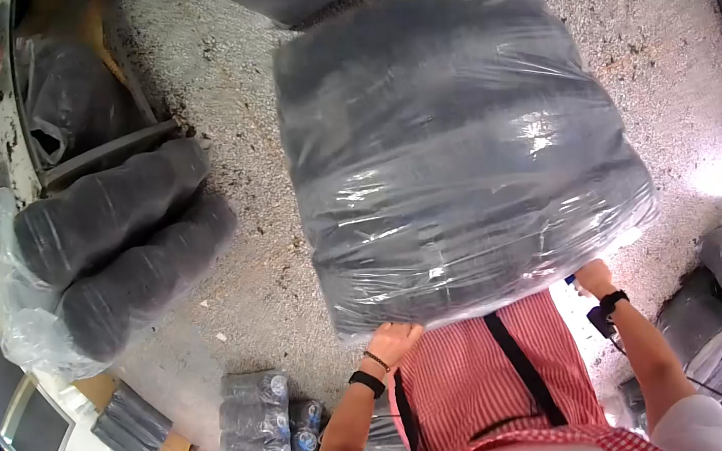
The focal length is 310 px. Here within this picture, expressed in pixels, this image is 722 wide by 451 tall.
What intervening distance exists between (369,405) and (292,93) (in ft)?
2.160

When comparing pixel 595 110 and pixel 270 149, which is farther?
pixel 270 149

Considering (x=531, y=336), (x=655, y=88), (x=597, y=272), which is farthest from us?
(x=655, y=88)

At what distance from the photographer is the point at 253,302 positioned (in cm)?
138.0

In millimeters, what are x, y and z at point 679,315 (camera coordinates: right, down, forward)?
(2106, 681, 1207)

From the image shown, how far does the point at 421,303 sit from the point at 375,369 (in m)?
0.149

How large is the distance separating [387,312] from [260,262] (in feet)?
2.795

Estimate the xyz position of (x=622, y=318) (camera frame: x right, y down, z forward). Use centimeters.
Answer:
(41.0, 16.1, 35.4)

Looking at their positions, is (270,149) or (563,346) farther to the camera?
(270,149)

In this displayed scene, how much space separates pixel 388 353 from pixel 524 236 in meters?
0.327

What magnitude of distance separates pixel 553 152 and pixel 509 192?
12.1 centimetres

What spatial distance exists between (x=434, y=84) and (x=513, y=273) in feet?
1.276

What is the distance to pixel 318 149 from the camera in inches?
24.67

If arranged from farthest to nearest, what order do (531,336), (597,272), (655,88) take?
(655,88) > (531,336) > (597,272)

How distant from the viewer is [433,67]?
55.9 cm

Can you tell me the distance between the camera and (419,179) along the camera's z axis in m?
0.555

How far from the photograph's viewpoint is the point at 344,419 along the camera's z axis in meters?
0.417

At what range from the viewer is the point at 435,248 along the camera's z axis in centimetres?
53.7

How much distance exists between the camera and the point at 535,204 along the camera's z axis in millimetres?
484

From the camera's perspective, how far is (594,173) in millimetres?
464

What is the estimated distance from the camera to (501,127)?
51.2 centimetres

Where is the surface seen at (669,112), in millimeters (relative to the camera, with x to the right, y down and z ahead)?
(1297, -485, 773)

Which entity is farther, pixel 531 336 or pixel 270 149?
pixel 270 149
